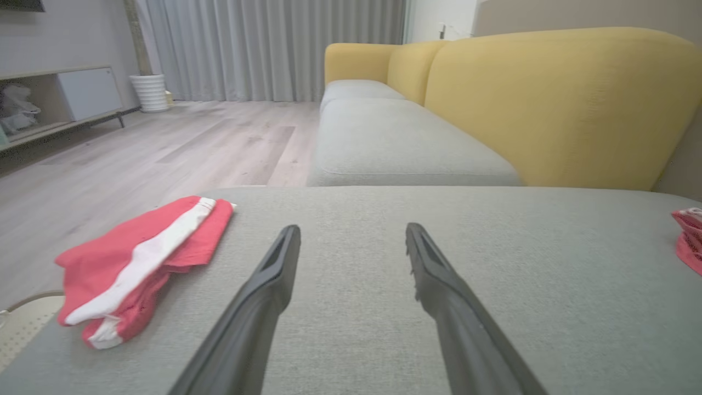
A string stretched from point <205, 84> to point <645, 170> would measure 414.9 centimetres.
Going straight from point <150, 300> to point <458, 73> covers 131.1 centimetres.
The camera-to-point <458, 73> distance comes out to 115.4 centimetres.
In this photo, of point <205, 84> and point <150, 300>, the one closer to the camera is point <150, 300>.
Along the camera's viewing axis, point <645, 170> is 62.4 centimetres out.
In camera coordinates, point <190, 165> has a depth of 154.0 centimetres.
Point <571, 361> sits 21.2 centimetres from the camera.
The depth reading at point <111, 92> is 205.9 centimetres.
